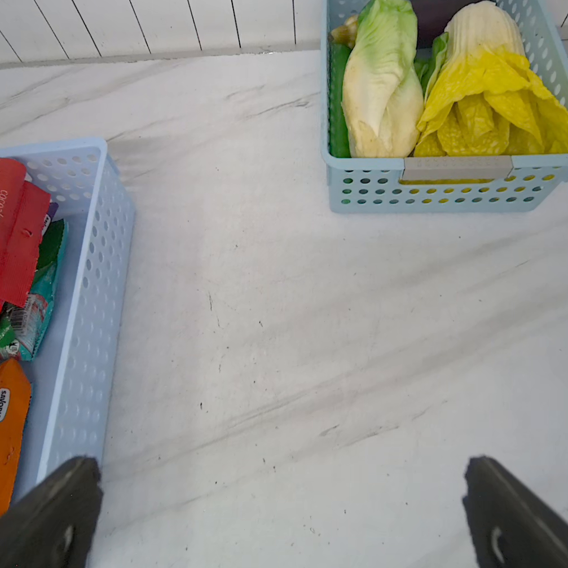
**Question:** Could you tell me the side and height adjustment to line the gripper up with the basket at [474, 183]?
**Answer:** right 0.160 m / up 0.001 m

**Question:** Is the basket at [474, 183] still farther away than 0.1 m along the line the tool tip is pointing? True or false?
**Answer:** true

